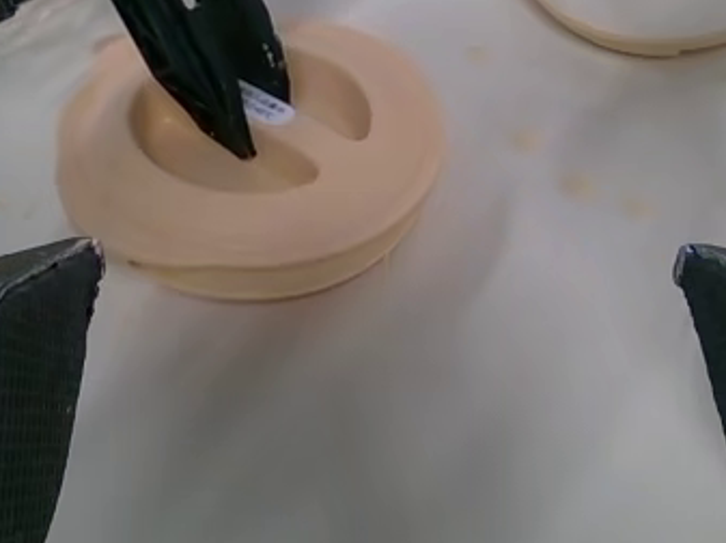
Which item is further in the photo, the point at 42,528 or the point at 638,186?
the point at 638,186

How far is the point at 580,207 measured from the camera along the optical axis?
0.939 feet

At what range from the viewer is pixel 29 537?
77 mm

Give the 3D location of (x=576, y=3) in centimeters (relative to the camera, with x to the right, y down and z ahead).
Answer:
(8.2, -10.4, 33.0)

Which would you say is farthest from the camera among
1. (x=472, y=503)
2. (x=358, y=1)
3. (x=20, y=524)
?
(x=358, y=1)

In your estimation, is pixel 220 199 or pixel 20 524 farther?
pixel 220 199

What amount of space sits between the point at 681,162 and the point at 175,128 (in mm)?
174

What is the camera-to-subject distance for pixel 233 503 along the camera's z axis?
0.753 ft

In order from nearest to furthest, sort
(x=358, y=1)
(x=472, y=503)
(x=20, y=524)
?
(x=20, y=524) < (x=472, y=503) < (x=358, y=1)

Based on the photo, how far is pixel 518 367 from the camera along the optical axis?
25.2 centimetres

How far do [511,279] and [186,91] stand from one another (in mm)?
117

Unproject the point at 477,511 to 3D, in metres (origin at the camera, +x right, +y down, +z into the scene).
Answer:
(0.029, 0.062, 0.227)

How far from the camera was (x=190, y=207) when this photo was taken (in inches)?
10.48

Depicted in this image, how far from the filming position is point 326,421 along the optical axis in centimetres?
24.2

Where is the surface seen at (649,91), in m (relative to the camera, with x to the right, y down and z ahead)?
(0.106, -0.067, 0.320)

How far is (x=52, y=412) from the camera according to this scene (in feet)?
0.28

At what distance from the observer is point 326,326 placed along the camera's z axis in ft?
0.85

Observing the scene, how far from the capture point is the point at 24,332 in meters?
0.08

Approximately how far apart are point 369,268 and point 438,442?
0.06m

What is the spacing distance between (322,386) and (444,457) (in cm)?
4.0

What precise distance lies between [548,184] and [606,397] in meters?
0.08

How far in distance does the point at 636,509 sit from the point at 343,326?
0.307 feet

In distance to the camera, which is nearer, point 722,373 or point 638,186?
point 722,373
